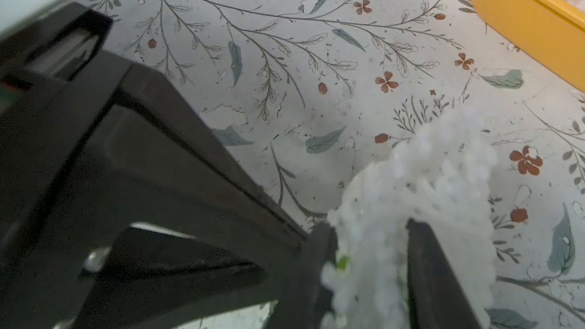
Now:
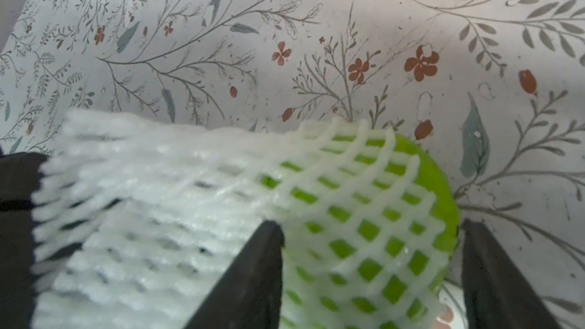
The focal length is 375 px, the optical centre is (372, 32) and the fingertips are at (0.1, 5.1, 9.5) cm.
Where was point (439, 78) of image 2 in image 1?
[540, 180]
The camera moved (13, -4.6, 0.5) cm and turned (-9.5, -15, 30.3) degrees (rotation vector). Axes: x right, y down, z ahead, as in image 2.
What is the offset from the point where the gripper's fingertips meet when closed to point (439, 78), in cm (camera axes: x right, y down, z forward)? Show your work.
In image 1: (540, 180)
Lens distortion: small
Corrected for the turn = (540, 180) rotated by (9.5, 15, -30.3) degrees = (712, -12)
Shift in x = 712 - 439 = 273 px
Pixels from centre = 712 - 372 = 340 px
Depth = (focal length × move right - pixels from centre × move ahead) / shift = (375 × 13 - 340 × 0.5) / 273 = (4875 - 170) / 273 = 4705 / 273 = 17.2 cm
Right of the camera = (x - centre x) × depth / focal length = (439 - 372) × 17.2 / 375 = 3.1 cm
Down from the camera = (y - centre y) × depth / focal length = (78 - 32) × 17.2 / 375 = 2.1 cm
Offset = (right, down, depth) - fingertips = (3.1, 2.1, 17.2) - (0.1, 5.1, 9.5) = (3.0, -3.0, 7.7) cm
If I closed now, would that point be between the fingertips? no
